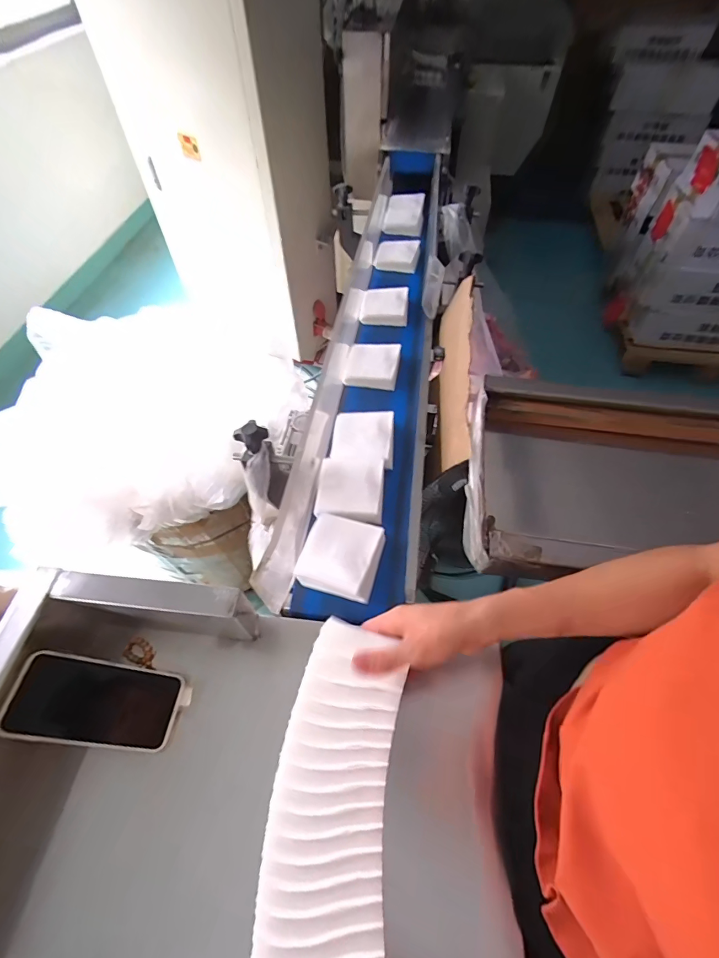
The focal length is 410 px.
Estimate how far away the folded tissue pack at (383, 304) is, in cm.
86.9
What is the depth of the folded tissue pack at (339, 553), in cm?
54.6
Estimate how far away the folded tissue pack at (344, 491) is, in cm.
59.0
